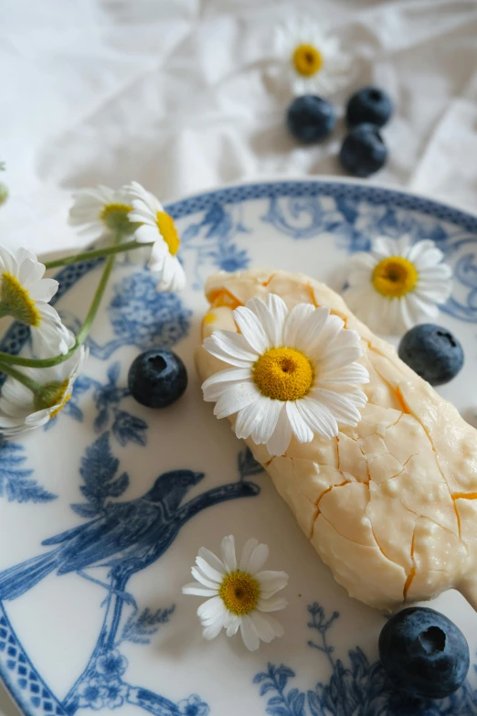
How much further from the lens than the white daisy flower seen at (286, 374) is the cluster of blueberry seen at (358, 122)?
3.7 in

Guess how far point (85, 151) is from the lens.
11.4 in

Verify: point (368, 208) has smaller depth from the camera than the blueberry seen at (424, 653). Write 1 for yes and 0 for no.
0

